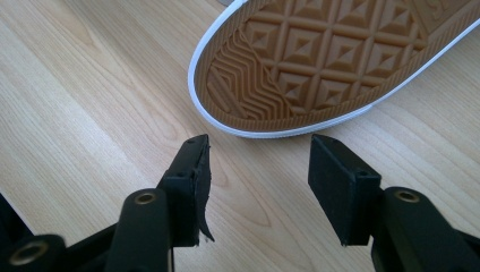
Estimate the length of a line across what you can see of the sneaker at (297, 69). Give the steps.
Actual size ≈ 13.4 cm
Endpoints: (189, 69), (423, 69)
Apparent size = 423 - 189 = 234 px
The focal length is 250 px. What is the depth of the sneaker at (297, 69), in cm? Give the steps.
Distance from the camera = focal length × actual size / apparent size = 250 × 13.4 / 234 = 14.3 cm
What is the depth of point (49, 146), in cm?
18.2
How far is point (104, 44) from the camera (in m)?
0.20
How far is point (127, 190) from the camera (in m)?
0.17
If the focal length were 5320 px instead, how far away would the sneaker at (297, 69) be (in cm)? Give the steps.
Distance from the camera = focal length × actual size / apparent size = 5320 × 13.4 / 234 = 304.6 cm
